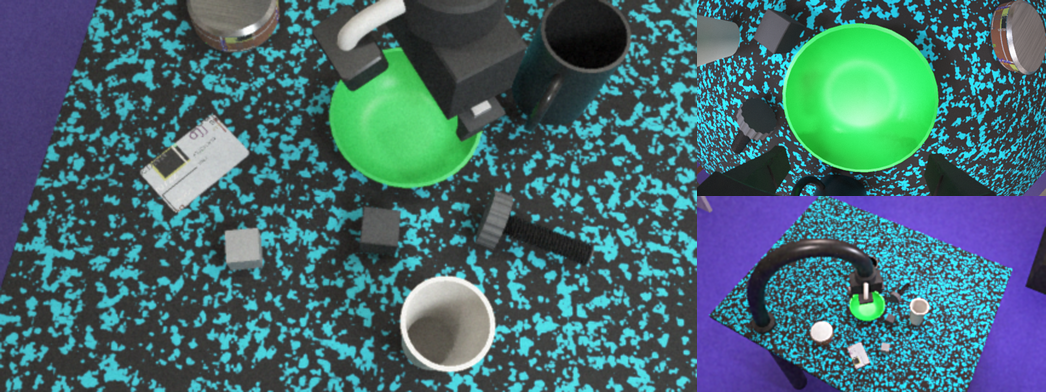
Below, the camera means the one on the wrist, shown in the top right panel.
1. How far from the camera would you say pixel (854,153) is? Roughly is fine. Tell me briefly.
Pixel (854,153) sits 16 centimetres from the camera.
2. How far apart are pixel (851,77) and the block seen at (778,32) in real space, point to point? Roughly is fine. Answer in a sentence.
The block seen at (778,32) lies at a distance from pixel (851,77) of about 8 centimetres.
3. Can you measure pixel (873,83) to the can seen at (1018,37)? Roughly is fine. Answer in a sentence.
The actual distance between pixel (873,83) and the can seen at (1018,37) is close to 16 centimetres.
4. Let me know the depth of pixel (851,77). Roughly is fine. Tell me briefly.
In camera coordinates, pixel (851,77) has a depth of 15 centimetres.
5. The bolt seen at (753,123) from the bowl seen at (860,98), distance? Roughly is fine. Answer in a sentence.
A straight line from the bolt seen at (753,123) to the bowl seen at (860,98) would be 12 centimetres long.
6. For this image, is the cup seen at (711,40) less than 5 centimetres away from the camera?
nope
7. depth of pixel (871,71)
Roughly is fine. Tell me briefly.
Looking through the camera, pixel (871,71) is about 15 centimetres away.
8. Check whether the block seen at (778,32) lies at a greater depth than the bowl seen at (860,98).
nope
